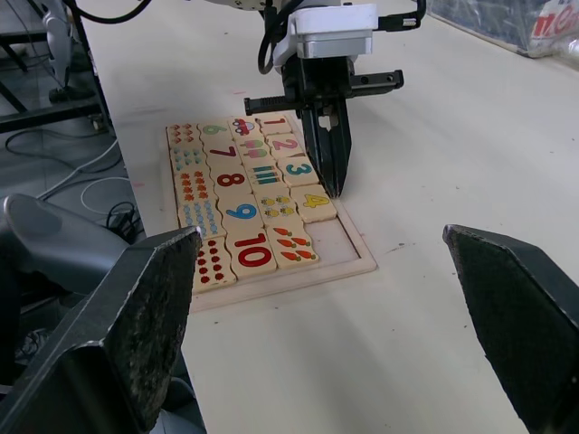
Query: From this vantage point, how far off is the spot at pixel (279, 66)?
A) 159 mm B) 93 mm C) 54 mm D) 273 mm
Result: D
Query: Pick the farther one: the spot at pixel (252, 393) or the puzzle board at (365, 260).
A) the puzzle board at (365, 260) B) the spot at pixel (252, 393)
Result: A
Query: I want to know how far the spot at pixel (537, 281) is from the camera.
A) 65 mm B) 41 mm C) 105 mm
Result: A
